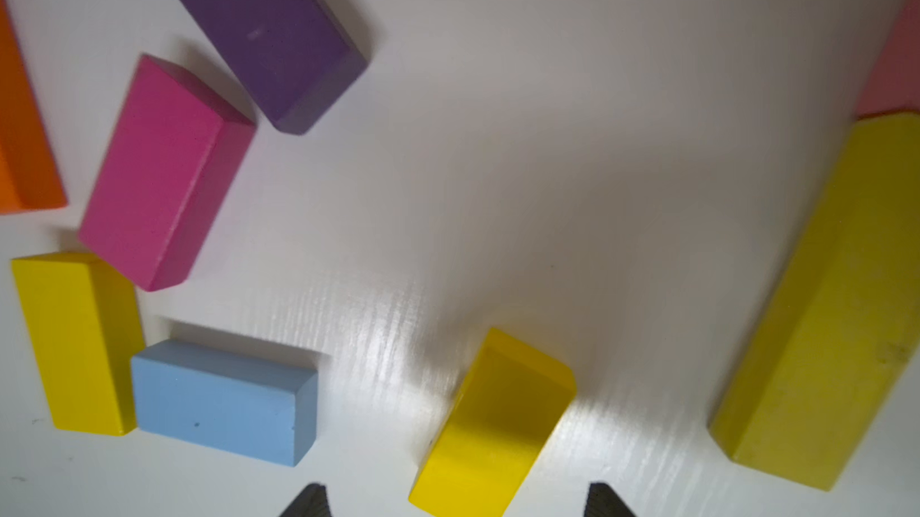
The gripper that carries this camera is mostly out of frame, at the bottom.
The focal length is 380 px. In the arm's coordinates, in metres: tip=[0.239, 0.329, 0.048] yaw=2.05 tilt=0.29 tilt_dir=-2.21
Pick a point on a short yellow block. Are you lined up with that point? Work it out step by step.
Short yellow block: pixel (491, 432)
Spot straight below the gripper: (460, 450)
Gap right in the picture ≈ 0.009 m
Gap up in the picture ≈ 0.007 m
Picture right, in the arm's axes = (cos(yaw), sin(yaw)) = (cos(2.05), sin(2.05)) = (-0.461, 0.887)
Picture up, in the arm's axes = (-sin(yaw), cos(yaw)) = (-0.887, -0.461)
Move = gap right · picture right + gap up · picture up = 0.009 · (-0.461, 0.887) + 0.007 · (-0.887, -0.461) = (-0.010, 0.005) m
New position = tip + move = (0.239, 0.329) + (-0.010, 0.005) = (0.229, 0.334) m
Length of the move = √((-0.010)² + 0.005²) = 0.011 m
Lined up (within 0.02 m)? 0.011 < 0.02, so yes
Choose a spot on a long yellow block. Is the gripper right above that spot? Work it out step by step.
Long yellow block: pixel (851, 298)
Spot straight below the gripper: (460, 450)
Gap right in the picture ≈ 0.101 m
Gap up in the picture ≈ 0.050 m
Picture right, in the arm's axes = (cos(yaw), sin(yaw)) = (cos(2.05), sin(2.05)) = (-0.461, 0.887)
Picture up, in the arm's axes = (-sin(yaw), cos(yaw)) = (-0.887, -0.461)
Move = gap right · picture right + gap up · picture up = 0.101 · (-0.461, 0.887) + 0.050 · (-0.887, -0.461) = (-0.091, 0.067) m
New position = tip + move = (0.239, 0.329) + (-0.091, 0.067) = (0.148, 0.396) m
Length of the move = √((-0.091)² + 0.067²) = 0.113 m
Lined up (within 0.02 m)? 0.113 ≥ 0.02, so no
